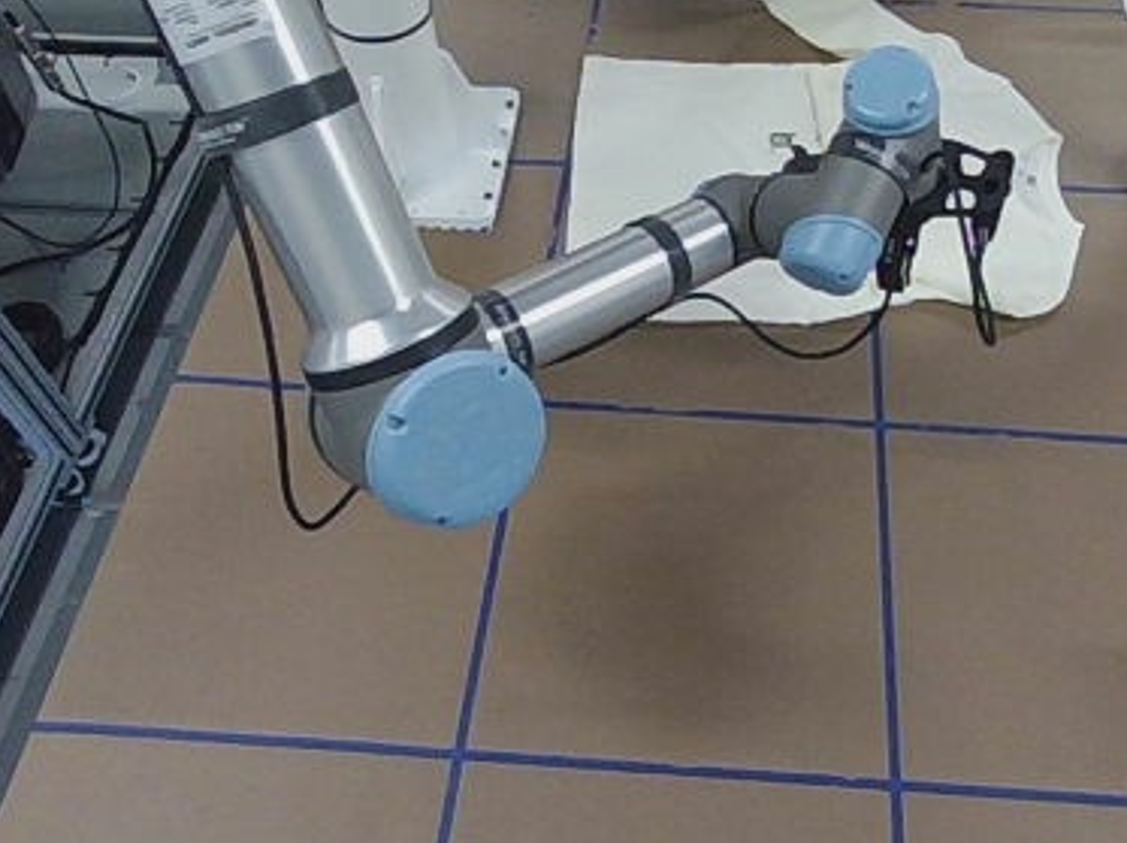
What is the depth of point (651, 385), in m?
1.274
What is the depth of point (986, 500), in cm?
118.7
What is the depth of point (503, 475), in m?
0.716
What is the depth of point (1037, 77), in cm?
160.0
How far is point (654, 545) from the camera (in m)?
1.153
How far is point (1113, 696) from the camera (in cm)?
106.0
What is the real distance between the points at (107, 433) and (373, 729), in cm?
151.2
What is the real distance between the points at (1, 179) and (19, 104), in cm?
19.9
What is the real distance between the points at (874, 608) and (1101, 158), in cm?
76.9
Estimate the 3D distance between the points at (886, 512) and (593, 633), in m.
0.335
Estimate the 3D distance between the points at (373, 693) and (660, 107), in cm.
90.1
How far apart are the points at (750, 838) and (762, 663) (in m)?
0.166
